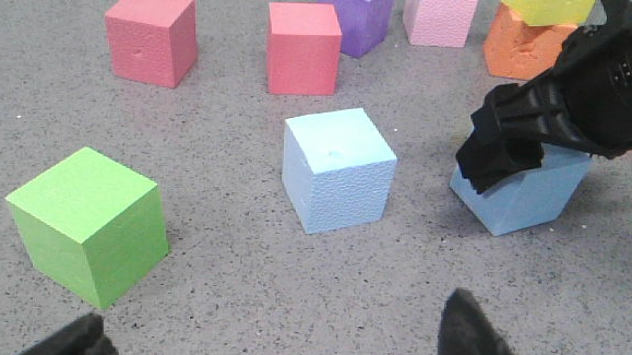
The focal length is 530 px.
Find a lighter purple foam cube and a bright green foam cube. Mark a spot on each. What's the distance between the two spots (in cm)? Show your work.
Lighter purple foam cube: pixel (364, 19), depth ~ 52.9 cm
Bright green foam cube: pixel (87, 215), depth ~ 29.8 cm
Difference in the image plane ~ 27.4 cm
Depth difference = 52.9 - 29.8 = 23.1 cm
Distance = sqrt(difference in the image plane**2 + depth difference**2) = sqrt(27.4**2 + 23.1**2) = 35.8 cm
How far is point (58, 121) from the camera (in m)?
0.456
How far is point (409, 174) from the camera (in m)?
0.439
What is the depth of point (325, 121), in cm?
37.9
